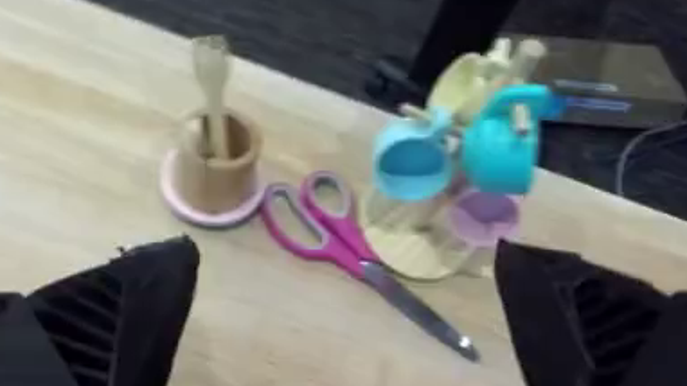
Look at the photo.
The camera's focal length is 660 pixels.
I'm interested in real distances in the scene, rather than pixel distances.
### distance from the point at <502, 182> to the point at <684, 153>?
1.67 metres.

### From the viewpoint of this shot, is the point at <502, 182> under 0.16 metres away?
No.

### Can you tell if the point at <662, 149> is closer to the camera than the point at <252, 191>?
No.

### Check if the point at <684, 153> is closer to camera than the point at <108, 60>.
No.

